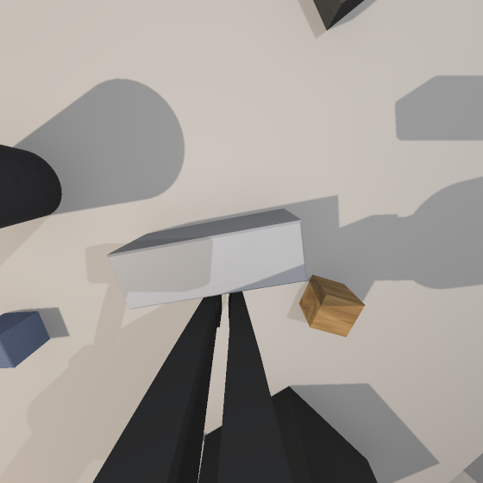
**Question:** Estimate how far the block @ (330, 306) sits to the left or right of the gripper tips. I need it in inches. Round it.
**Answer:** The left-right offset of the block @ (330, 306) with respect to the end effector is 3 inches right.

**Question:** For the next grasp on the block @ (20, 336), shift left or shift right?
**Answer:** To center on the block @ (20, 336), the arm must translate left.

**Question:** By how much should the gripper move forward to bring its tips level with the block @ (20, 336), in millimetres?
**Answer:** Along the tool axis, the block @ (20, 336) sits beyond the tool tip by 15 millimetres.

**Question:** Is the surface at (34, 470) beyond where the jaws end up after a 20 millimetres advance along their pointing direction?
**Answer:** yep

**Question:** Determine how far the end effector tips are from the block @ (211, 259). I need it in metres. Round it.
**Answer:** Measured from the fingertips, the block @ (211, 259) is 0.04 metres away.

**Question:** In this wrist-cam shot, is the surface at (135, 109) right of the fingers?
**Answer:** nope

